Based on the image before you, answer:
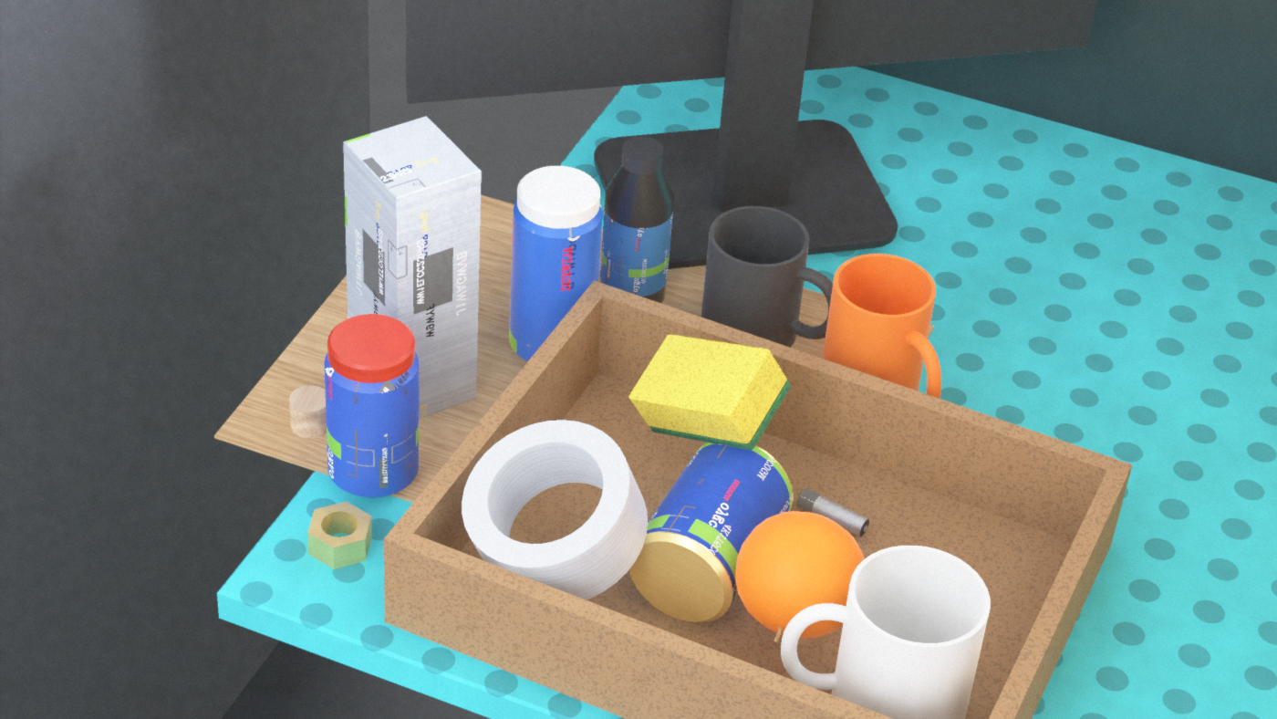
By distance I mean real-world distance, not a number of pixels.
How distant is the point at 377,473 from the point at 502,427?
0.305 ft

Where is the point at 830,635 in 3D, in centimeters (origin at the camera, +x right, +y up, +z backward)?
(12.5, -18.0, -153.5)

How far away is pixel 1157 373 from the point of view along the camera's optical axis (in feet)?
5.804

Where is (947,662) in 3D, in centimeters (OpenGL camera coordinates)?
(18.3, -18.0, -140.1)

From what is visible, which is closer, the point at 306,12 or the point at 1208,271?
the point at 1208,271

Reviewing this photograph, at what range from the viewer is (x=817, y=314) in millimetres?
1795

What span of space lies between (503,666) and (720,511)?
0.557 ft

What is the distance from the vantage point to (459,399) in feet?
5.533

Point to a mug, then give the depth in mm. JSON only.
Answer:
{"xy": [907, 610], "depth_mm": 1486}

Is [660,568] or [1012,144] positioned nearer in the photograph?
[660,568]

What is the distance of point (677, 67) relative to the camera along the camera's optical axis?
1803 mm

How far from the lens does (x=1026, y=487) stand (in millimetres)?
1606

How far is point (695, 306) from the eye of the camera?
1.793 metres

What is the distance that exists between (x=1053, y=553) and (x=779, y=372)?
231 mm

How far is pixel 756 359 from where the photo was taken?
1.547 m

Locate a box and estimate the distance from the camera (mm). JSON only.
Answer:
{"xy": [418, 250], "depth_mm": 1577}

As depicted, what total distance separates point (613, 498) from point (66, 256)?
0.624m

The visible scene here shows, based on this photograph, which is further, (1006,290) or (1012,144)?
(1012,144)

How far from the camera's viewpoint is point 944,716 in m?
1.436
